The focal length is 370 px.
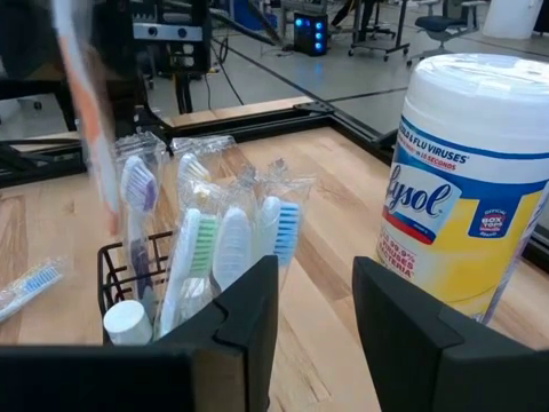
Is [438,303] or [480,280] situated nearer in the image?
[438,303]

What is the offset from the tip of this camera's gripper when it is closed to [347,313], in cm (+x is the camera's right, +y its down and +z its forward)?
(5.5, 8.0, 23.2)

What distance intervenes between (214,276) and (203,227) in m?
0.020

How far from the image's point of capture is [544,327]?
325 millimetres

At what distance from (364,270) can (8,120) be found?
3.216 meters

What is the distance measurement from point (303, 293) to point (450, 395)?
313 mm

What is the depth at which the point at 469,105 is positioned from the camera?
0.206m

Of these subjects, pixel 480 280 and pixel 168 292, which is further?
pixel 480 280

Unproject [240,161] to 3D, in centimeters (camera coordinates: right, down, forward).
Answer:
(-5.4, -7.0, 59.2)

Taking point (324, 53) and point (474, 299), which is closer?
point (474, 299)

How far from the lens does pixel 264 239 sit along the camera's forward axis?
149 millimetres

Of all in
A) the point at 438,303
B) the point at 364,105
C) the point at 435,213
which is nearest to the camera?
the point at 438,303

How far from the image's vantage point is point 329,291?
36.4 cm

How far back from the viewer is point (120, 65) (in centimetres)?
23.5

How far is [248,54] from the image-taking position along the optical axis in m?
4.909

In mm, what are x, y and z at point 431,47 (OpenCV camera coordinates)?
(2064, -2079, 4829)

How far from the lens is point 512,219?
0.751 feet

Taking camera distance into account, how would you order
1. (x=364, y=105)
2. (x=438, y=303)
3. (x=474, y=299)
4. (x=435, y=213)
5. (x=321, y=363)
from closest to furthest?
1. (x=438, y=303)
2. (x=435, y=213)
3. (x=474, y=299)
4. (x=321, y=363)
5. (x=364, y=105)

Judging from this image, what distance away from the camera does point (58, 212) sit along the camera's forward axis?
0.478 metres

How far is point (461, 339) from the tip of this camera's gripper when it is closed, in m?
0.053

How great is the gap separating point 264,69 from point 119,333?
431.8 cm

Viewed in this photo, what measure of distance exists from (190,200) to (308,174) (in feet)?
1.368

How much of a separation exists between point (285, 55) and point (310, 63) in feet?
1.626

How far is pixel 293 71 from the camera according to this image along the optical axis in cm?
428.0

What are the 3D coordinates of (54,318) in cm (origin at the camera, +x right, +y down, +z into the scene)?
(-20.0, 10.2, 33.7)

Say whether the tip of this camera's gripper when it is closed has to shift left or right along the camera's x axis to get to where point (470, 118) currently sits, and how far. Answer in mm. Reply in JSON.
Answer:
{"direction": "right", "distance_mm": 99}

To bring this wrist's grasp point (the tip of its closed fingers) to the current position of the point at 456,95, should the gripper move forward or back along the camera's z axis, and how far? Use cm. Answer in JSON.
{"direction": "forward", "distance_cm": 10.1}
